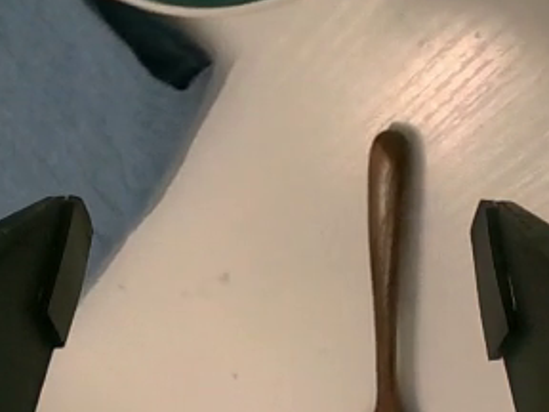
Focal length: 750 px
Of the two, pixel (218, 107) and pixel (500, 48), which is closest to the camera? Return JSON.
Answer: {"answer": "pixel (500, 48)"}
